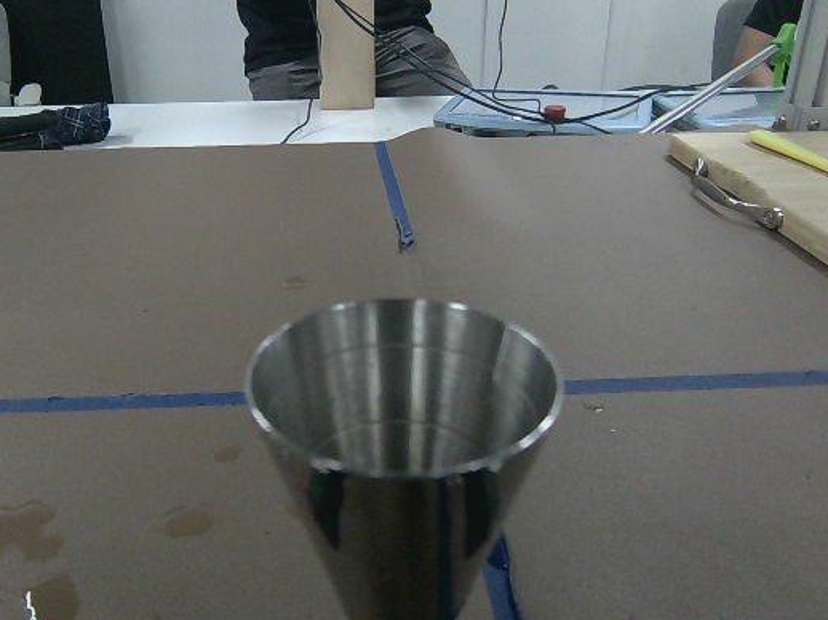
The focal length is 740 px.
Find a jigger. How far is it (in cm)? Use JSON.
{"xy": [403, 413], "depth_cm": 14.2}
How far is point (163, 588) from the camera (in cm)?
22.3
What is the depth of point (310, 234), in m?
0.480
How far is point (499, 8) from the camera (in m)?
2.469
